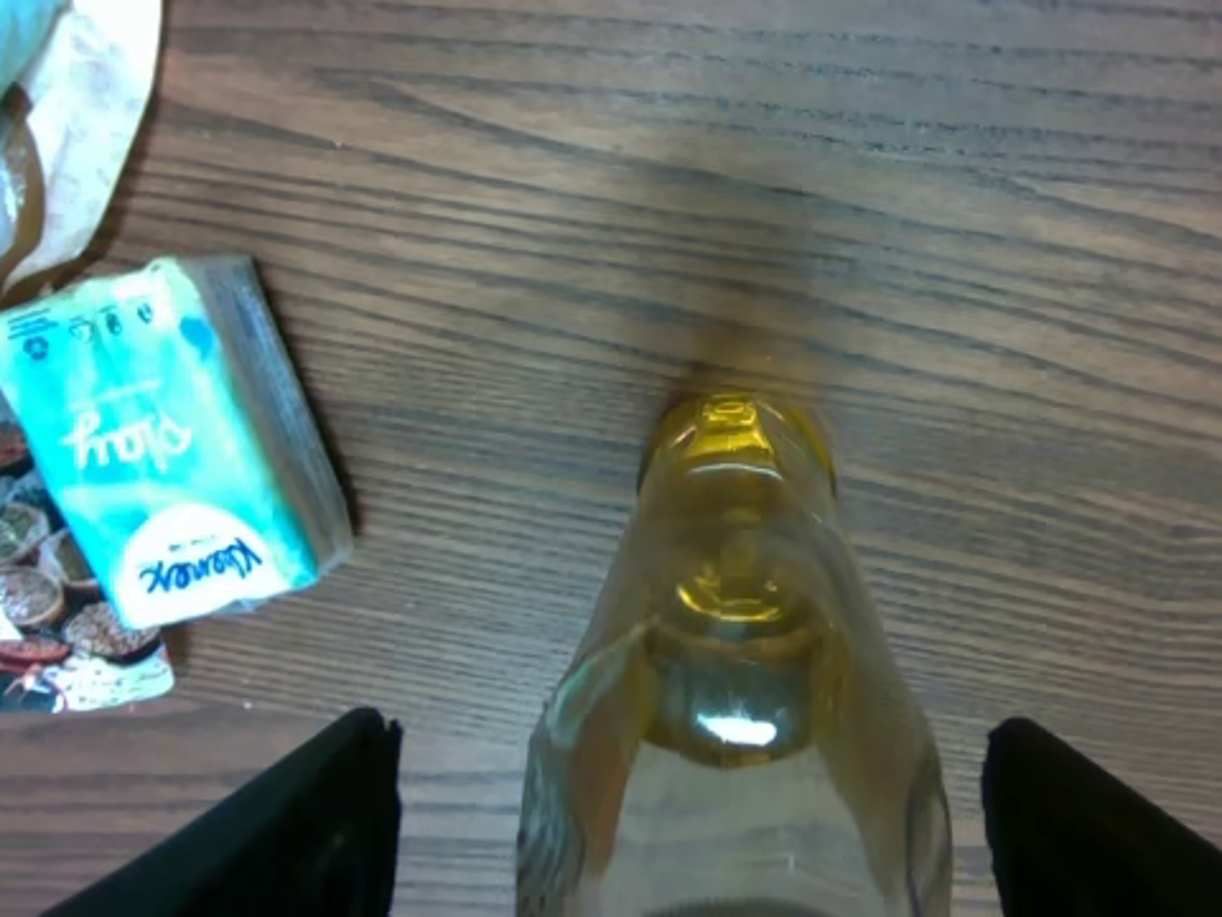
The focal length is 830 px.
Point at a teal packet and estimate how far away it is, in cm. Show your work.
Position in the image: (141, 365)
Endpoints: (104, 278), (235, 605)
Size in the image = √((235 − 104)² + (605 − 278)²) = 352 px
Physical size ≈ 7.4 cm
Distance = focal length × physical size / size in the image = 830 × 7.4 / 352 = 17.4 cm
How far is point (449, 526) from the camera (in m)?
0.206
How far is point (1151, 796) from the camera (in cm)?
21.9
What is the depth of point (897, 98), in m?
0.177
